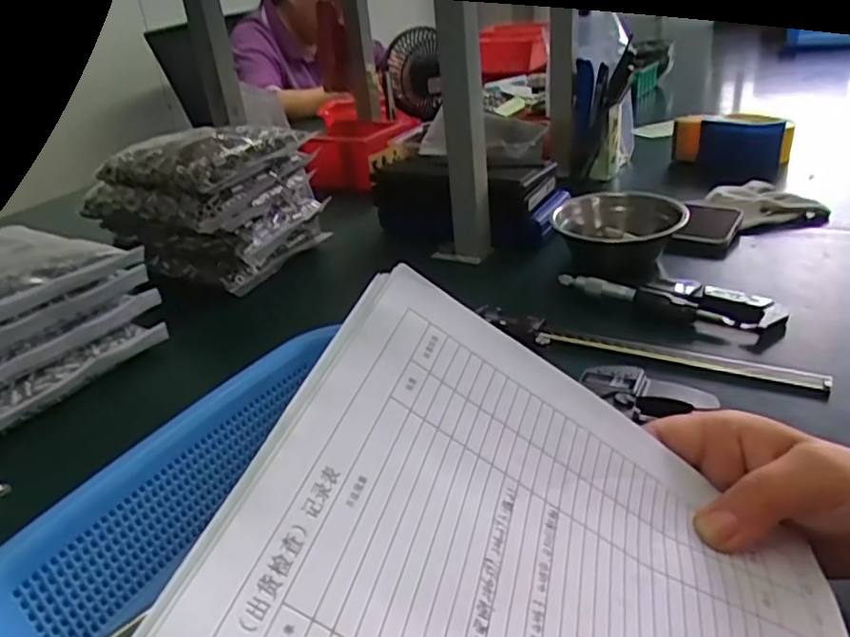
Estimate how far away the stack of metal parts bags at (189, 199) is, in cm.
73.5
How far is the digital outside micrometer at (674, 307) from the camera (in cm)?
57.2
